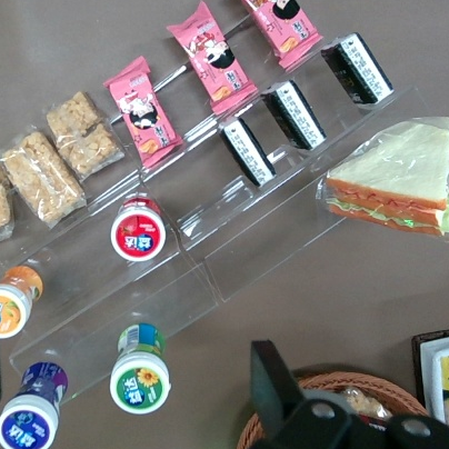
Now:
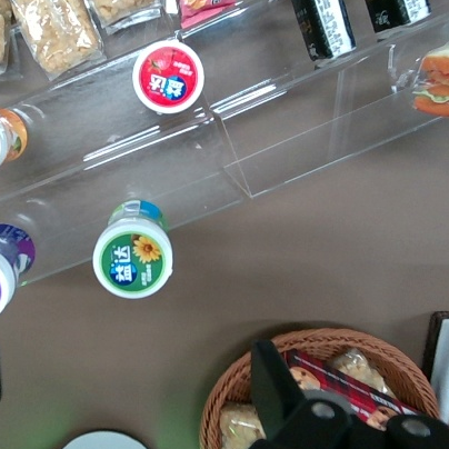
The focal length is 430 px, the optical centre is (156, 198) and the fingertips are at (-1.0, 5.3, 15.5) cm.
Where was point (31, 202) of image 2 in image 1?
[56, 339]
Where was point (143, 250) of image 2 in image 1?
[145, 378]
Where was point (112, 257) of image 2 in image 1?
[124, 387]
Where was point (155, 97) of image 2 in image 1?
[131, 252]
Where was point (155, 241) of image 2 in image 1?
[152, 370]
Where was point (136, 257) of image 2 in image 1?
[141, 384]
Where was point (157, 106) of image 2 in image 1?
[134, 257]
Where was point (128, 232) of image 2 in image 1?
[131, 368]
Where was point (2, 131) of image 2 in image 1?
[24, 297]
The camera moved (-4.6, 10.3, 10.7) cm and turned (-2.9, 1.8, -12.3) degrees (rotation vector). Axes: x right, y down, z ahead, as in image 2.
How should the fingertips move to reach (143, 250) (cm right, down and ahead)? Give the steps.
Match in image 1: (145, 378)
Lens distortion: small
Without the rotation = (145, 378) rotated by (2.9, -1.8, 12.3) degrees = (97, 346)
Parallax in y = 346 - 250 = 96 px
Pixels from centre = 346 - 198 = 148 px
Depth = (focal length * move down - pixels from centre * move ahead) / parallax = (430 * 10.3 - 148 * 10.7) / 96 = (4429 - 1583.6) / 96 = 2845.4 / 96 = 29.6 cm
Right of the camera = (x - centre x) * depth / focal length = (143 - 156) * 29.6 / 430 = -0.9 cm
Down from the camera = (y - centre y) * depth / focal length = (250 - 198) * 29.6 / 430 = 3.6 cm
Offset = (right, down, depth) - fingertips = (-0.9, 3.6, 29.6) - (-1.0, 5.3, 15.5) = (0.1, -1.7, 14.1) cm
Would closing now pinch that exact spot? no
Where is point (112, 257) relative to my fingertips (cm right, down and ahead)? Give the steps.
Match in image 1: (124, 387)
Lens distortion: small
Without the rotation = (124, 387) rotated by (2.9, -1.8, 12.3) degrees = (75, 350)
Parallax in y = 350 - 257 = 93 px
Pixels from centre = 350 - 198 = 152 px
Depth = (focal length * move down - pixels from centre * move ahead) / parallax = (430 * 10.3 - 152 * 10.7) / 93 = (4429 - 1626.4) / 93 = 2802.6 / 93 = 30.1 cm
Right of the camera = (x - centre x) * depth / focal length = (112 - 156) * 30.1 / 430 = -3.1 cm
Down from the camera = (y - centre y) * depth / focal length = (257 - 198) * 30.1 / 430 = 4.1 cm
Offset = (right, down, depth) - fingertips = (-3.1, 4.1, 30.1) - (-1.0, 5.3, 15.5) = (-2.1, -1.2, 14.6) cm
Would closing now pinch that exact spot? no
